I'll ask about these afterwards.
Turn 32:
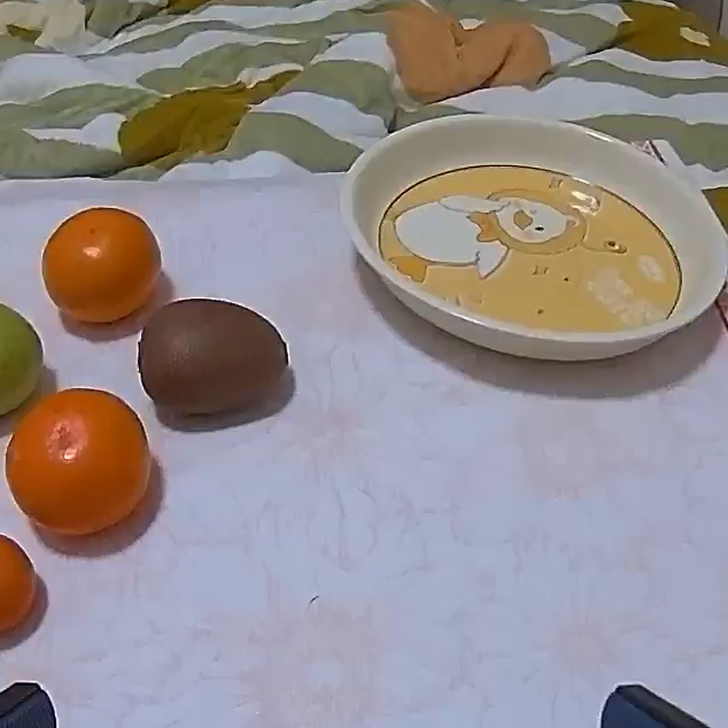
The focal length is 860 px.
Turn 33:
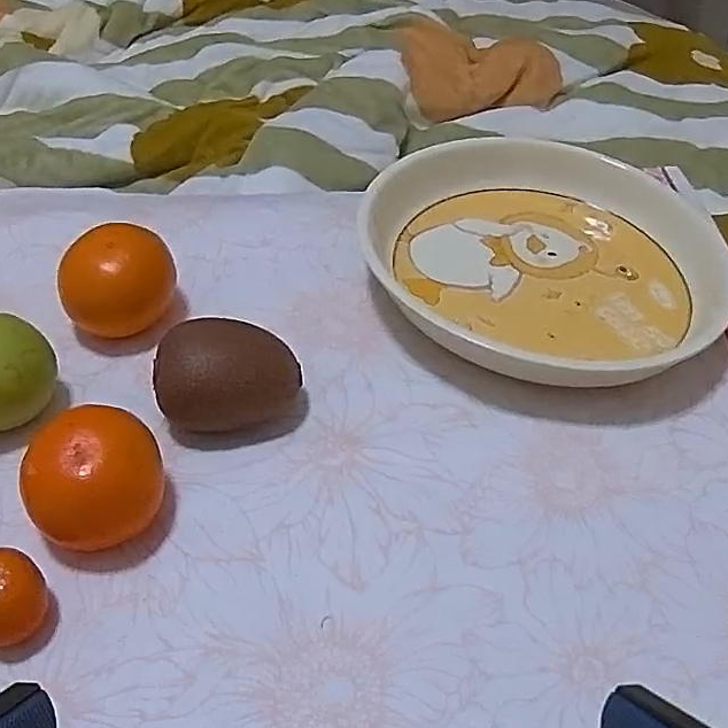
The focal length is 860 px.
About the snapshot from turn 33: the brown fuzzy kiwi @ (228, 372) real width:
6.4 centimeters
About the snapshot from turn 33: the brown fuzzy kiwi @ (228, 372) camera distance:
35.5 centimeters
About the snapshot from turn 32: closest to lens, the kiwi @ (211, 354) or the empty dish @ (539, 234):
the kiwi
